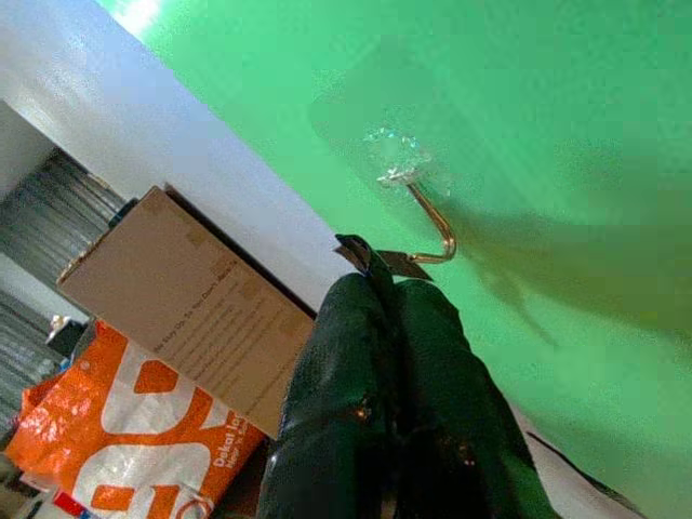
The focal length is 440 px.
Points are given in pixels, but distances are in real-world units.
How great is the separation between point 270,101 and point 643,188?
0.090 meters

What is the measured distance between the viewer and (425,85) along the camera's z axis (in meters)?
0.077

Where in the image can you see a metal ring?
(450, 243)

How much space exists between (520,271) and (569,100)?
0.051 meters

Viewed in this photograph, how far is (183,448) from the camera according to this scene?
26.88 inches

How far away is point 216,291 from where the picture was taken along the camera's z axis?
56.7 centimetres

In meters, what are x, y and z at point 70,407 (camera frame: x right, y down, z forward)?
(-0.396, 0.219, 0.629)

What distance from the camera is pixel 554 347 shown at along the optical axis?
0.421 feet

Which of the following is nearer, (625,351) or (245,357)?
(625,351)

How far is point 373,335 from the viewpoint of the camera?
7.1 centimetres

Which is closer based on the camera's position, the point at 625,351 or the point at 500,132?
the point at 500,132

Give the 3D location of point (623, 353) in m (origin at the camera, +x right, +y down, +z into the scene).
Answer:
(0.068, 0.024, 0.106)

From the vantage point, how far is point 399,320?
0.082m

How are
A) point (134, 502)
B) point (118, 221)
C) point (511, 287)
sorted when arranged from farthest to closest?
point (134, 502), point (118, 221), point (511, 287)

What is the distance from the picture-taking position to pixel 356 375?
0.063 metres

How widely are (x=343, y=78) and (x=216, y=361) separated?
546 millimetres

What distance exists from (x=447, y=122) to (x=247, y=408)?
585mm

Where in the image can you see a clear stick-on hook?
(436, 218)

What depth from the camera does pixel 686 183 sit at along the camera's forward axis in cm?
6.3
